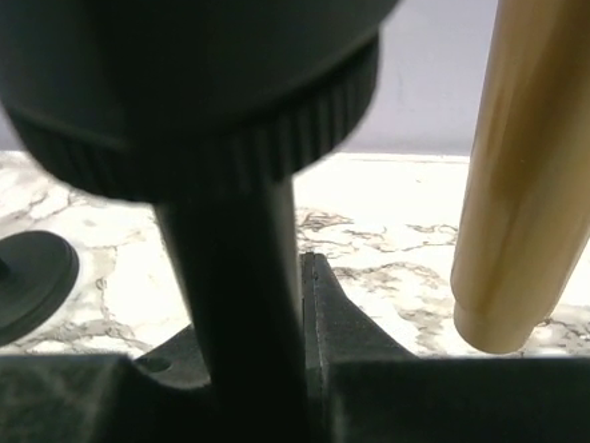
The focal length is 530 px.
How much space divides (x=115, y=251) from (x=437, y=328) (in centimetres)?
26.7

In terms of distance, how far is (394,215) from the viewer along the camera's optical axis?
1.308 feet

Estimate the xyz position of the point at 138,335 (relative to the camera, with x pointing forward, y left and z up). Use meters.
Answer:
(0.375, 0.110, -0.080)

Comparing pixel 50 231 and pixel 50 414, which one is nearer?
pixel 50 414

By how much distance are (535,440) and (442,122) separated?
41.4cm

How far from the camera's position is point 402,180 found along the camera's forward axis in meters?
0.422

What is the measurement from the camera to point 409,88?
0.406 meters

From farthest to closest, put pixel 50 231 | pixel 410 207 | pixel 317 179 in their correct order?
1. pixel 50 231
2. pixel 317 179
3. pixel 410 207

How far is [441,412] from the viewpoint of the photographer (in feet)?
0.103

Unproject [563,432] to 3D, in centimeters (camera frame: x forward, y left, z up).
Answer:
(3.0, -1.6, -1.2)

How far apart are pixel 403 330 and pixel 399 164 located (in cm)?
15.9

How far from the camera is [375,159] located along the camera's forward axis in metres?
0.448

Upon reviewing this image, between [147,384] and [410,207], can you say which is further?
[410,207]

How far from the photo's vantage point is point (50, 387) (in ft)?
0.110

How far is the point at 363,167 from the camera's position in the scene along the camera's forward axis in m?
0.445

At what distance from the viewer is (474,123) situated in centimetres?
41.2

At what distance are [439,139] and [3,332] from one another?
36.8 cm

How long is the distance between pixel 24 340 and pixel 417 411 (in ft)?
1.396

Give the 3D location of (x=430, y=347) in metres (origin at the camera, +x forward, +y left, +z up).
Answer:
(0.318, -0.082, -0.076)

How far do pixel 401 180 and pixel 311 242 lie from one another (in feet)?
0.299

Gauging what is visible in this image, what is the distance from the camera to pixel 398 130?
43.7cm

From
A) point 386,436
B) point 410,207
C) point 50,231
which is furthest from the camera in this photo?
point 50,231

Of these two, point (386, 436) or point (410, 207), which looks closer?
point (386, 436)
